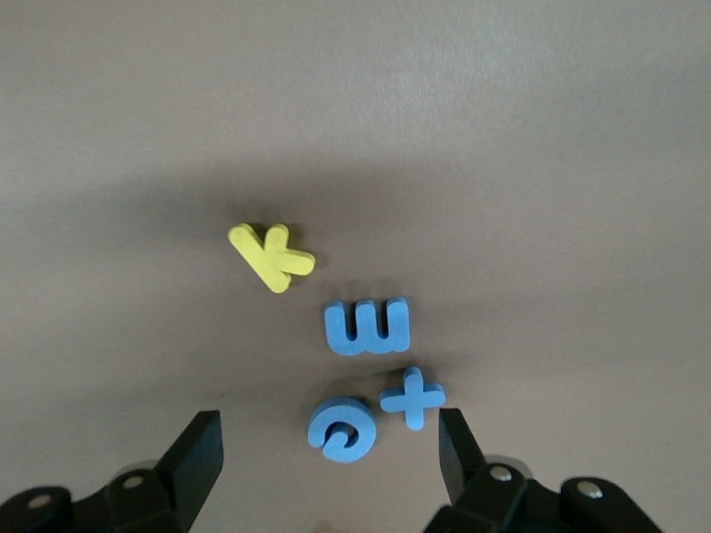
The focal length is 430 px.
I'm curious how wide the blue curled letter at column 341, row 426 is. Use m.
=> approximately 0.03 m
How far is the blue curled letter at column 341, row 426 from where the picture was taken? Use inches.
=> approximately 8 in
